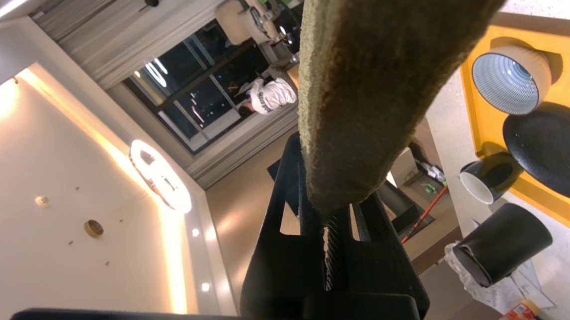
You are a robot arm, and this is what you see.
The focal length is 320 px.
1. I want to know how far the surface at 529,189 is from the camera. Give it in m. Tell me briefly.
It's 0.68 m away.
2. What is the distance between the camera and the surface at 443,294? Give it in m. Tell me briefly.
Estimated at 3.26 m.
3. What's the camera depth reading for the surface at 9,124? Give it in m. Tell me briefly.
About 2.85 m from the camera.
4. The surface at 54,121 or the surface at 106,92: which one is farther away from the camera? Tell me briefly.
The surface at 106,92, by depth.
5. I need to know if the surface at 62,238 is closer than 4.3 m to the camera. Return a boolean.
True
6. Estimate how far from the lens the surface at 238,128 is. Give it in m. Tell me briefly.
5.05 m, roughly.
